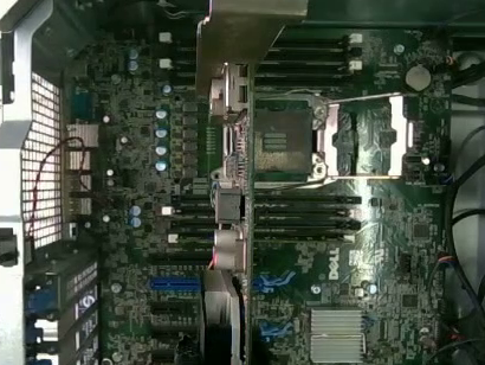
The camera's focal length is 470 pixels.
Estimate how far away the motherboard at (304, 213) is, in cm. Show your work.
True size ≈ 29.9 cm
Edge pixels: (70, 213), (440, 213)
Size in pixels = 440 - 70 = 370 px
Distance from the camera = focal length · true size / size in pixels = 470 · 29.9 / 370 = 38.0 cm
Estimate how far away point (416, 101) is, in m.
0.373
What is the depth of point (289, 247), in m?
0.382
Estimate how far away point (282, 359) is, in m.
0.387
